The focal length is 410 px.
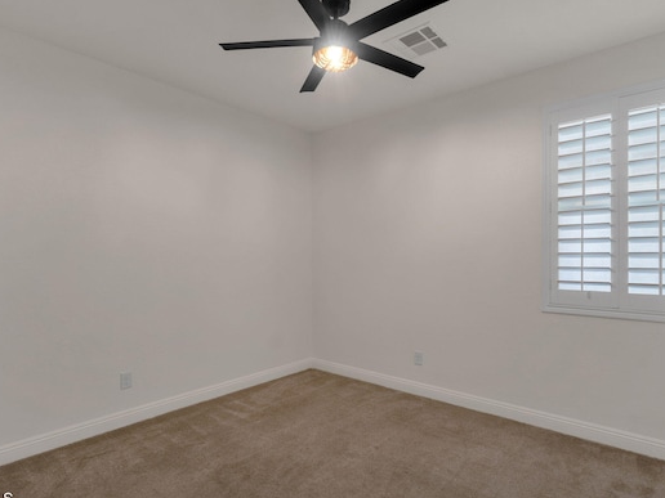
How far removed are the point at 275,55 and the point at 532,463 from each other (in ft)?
10.5

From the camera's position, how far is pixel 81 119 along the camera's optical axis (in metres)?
2.93

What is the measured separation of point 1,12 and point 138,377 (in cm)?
257

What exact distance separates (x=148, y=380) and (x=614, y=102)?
399cm

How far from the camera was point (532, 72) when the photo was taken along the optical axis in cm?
319

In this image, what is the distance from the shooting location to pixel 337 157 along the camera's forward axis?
453 centimetres

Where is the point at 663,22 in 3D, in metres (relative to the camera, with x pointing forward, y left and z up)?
(2.54, -2.04, 1.40)

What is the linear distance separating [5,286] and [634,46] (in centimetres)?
438

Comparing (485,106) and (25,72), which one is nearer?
(25,72)

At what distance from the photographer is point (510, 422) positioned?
319 centimetres

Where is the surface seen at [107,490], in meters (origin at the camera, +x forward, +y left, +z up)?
(2.28, 1.24, -1.34)

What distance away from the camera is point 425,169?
382cm

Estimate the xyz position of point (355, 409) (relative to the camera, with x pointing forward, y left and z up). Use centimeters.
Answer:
(345, -19, -134)

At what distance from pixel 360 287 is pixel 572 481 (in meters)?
2.41

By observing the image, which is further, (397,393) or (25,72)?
(397,393)

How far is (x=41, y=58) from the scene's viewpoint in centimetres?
274

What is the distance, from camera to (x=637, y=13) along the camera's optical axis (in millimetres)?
2440

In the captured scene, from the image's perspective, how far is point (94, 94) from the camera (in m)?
3.00

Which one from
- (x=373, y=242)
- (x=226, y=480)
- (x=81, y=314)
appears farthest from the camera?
(x=373, y=242)

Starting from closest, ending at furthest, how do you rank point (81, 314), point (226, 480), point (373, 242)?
point (226, 480)
point (81, 314)
point (373, 242)

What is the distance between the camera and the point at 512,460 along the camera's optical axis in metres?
2.62

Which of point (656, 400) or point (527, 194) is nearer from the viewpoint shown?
point (656, 400)

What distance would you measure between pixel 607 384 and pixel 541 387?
1.43 feet
